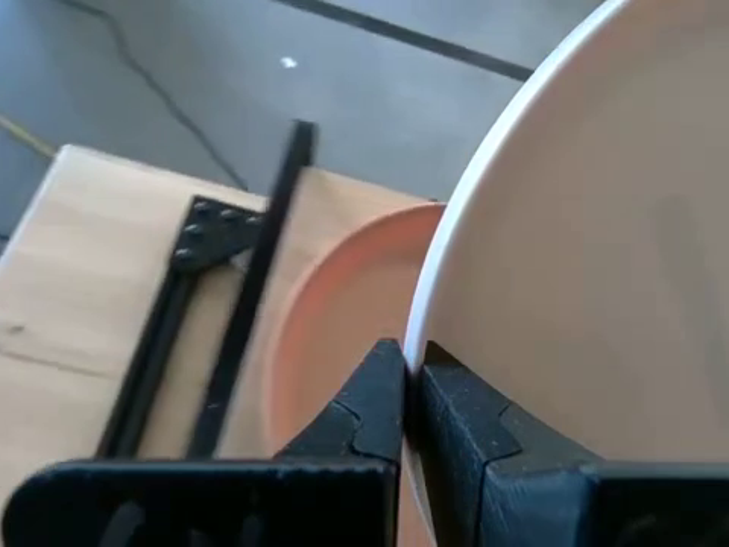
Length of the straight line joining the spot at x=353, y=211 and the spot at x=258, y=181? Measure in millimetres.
1219
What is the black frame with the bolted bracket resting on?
It is on a light wooden surface.
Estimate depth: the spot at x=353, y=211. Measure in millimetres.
253
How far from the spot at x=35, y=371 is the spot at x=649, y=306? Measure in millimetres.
360
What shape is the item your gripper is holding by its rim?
Round, like a disc
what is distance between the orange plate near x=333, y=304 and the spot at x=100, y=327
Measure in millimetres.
213
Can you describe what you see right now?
My black gripper is pinching the rim of a pale plate-like object, with an orange plate and a black rack-like frame on a light wooden surface below and a grey floor beyond.
